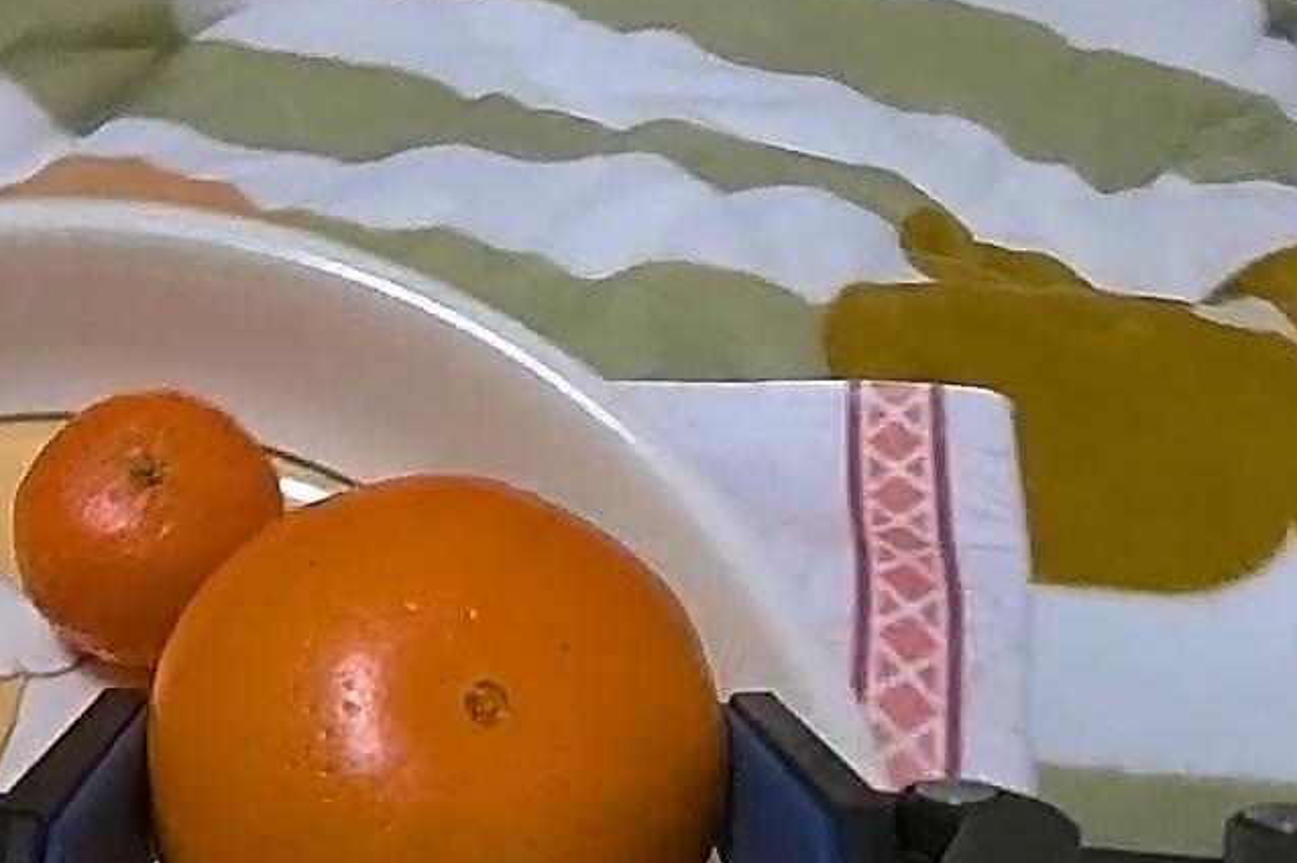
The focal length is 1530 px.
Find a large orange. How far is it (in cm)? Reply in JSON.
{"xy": [434, 729], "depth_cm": 11.7}
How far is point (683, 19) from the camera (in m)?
0.62
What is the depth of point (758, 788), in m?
0.12
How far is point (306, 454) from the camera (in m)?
0.21
